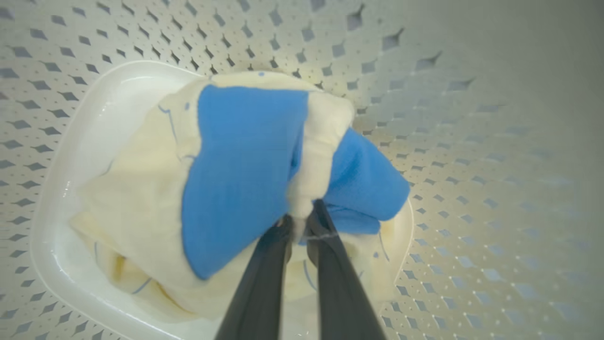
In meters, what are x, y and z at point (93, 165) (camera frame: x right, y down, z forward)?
(-0.154, 0.002, 0.166)

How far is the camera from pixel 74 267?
0.541ft

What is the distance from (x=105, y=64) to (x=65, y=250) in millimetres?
142

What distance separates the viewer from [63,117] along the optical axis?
161 mm

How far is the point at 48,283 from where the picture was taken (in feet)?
0.506

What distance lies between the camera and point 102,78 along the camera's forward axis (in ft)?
0.537

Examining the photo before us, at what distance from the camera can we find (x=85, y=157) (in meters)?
0.166

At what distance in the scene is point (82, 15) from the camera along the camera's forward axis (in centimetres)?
12.5

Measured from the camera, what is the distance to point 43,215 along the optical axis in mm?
161

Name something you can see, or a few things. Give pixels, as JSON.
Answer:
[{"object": "cream-and-blue fabric clothes", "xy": [235, 179]}]

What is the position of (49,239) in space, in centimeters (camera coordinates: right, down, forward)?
(-18.9, 5.7, 16.3)

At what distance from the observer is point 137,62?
16.1 cm
